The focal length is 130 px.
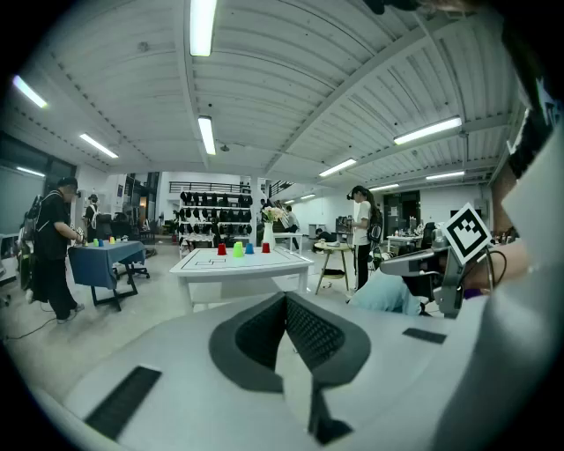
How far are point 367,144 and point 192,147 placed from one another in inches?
164.97

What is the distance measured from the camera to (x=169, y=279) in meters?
1.86

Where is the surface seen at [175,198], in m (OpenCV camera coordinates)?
(-3.828, -1.044, 3.967)

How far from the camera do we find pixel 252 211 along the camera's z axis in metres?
4.02

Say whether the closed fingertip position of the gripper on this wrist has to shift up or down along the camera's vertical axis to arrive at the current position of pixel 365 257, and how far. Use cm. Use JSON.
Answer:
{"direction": "down", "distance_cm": 35.0}

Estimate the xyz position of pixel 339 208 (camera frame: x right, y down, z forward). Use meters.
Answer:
(2.190, -0.744, 4.849)

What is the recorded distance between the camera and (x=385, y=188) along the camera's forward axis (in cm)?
431.9

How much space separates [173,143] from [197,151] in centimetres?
67.5

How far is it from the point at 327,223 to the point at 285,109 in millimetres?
4064

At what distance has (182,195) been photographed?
2.97m

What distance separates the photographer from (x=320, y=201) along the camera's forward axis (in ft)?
17.02

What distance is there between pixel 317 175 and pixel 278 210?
4.36m

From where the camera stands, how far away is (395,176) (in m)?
3.81

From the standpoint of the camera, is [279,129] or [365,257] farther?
[279,129]

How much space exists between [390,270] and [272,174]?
472.4 centimetres

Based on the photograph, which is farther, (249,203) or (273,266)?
(249,203)

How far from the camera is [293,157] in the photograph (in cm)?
345.5

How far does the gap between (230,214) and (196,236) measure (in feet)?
3.56

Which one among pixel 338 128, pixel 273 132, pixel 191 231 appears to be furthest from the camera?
pixel 191 231

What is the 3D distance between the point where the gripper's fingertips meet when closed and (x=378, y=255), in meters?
2.09

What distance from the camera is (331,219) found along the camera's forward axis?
495.5cm

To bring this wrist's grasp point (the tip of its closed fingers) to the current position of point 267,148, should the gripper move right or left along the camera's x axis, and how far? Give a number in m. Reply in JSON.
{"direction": "left", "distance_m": 0.365}

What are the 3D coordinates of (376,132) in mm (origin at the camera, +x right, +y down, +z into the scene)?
(1890, -1918, 2003)

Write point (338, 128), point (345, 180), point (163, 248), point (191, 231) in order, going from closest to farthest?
point (338, 128) → point (191, 231) → point (163, 248) → point (345, 180)

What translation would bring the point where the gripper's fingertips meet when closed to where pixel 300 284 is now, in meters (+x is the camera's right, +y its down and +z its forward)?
(0.110, 0.310, 0.703)

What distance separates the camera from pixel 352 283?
2.14 meters
